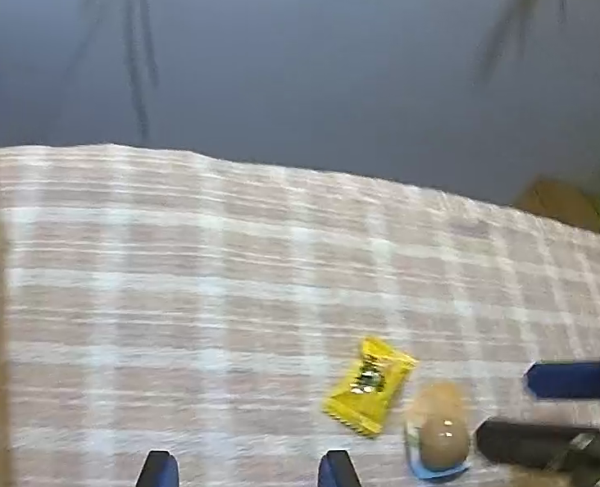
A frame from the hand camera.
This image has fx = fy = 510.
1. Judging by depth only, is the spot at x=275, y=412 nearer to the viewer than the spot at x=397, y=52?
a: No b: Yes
b
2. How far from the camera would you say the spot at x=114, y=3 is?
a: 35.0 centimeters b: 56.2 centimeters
b
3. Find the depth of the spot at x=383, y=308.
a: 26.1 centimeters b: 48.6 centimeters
a
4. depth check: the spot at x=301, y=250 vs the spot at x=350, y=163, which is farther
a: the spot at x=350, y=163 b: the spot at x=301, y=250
a
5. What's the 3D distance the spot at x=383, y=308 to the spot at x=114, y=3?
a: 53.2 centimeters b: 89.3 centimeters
a
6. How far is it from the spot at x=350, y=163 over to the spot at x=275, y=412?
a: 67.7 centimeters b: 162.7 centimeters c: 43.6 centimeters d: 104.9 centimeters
a
